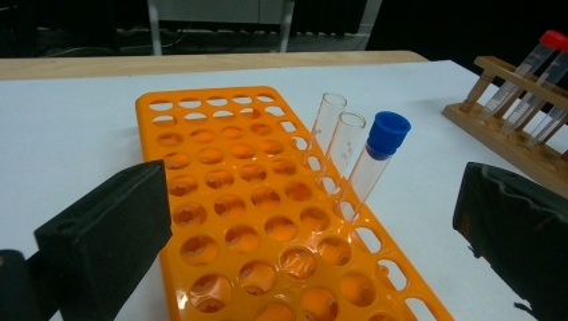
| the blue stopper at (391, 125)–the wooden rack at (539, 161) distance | 32 centimeters |
